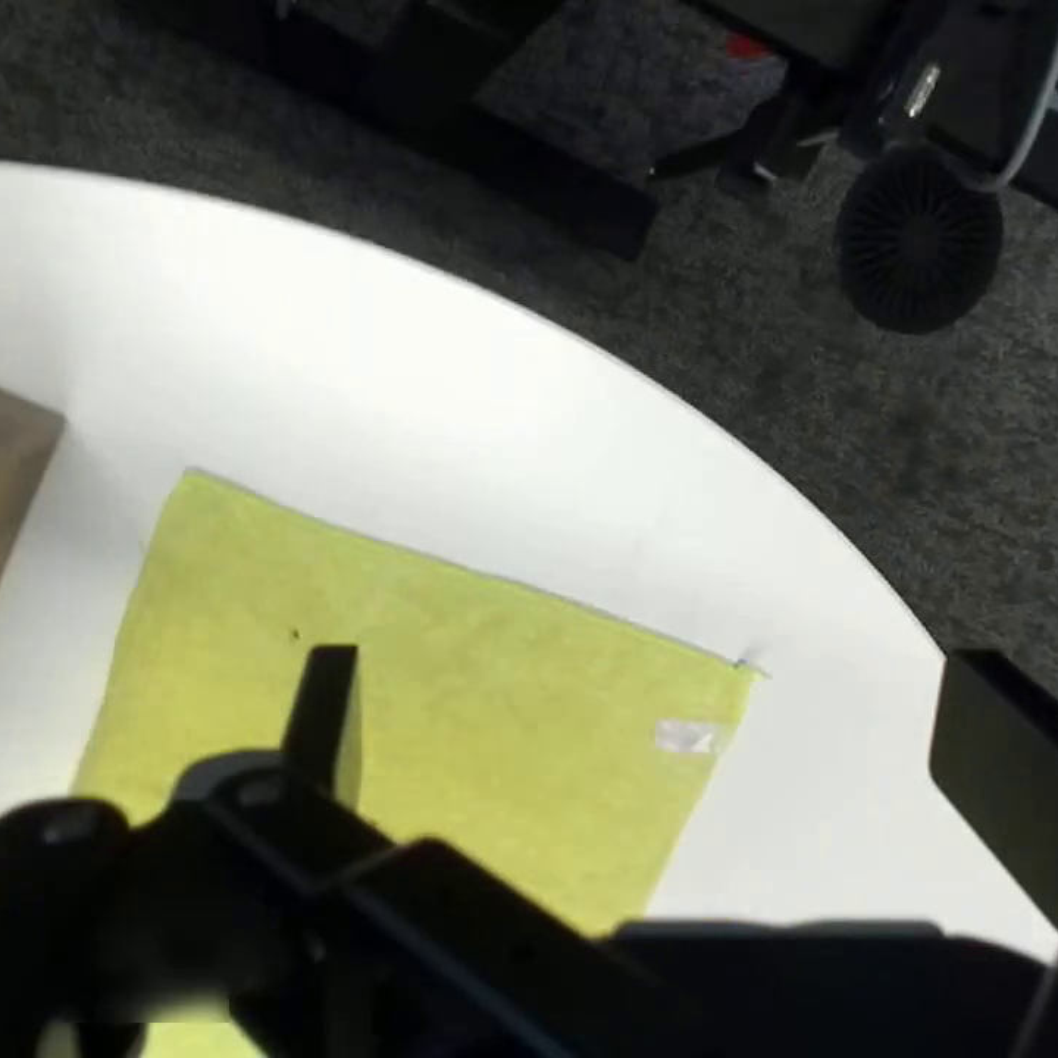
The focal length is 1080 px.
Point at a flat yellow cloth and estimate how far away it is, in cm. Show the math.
Pixel: (459, 634)
Opposite edges: (121, 630), (684, 825)
Span in the image = √((684 - 121)² + (825 - 630)²) = 596 px
Physical span ≈ 31.0 cm
Depth = focal length · physical span / span in the image = 1080 · 31.0 / 596 = 56.2 cm
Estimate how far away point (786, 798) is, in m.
0.587
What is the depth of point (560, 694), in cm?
55.2
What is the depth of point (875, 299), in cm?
134.6
